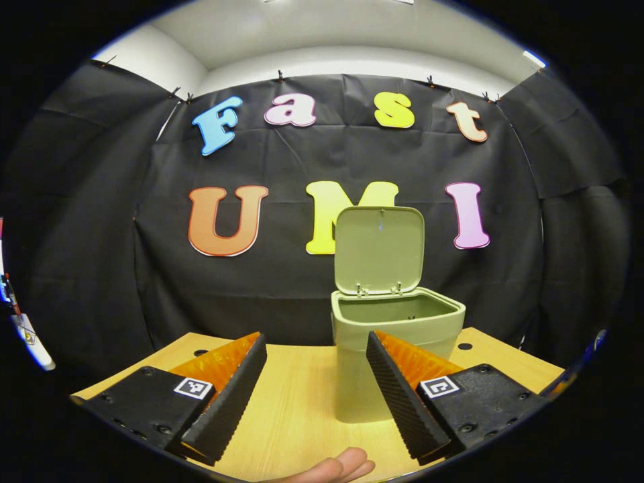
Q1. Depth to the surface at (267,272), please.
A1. Approximately 0.686 metres.

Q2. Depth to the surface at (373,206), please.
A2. Approximately 0.395 metres.

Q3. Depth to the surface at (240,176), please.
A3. Approximately 0.725 metres.

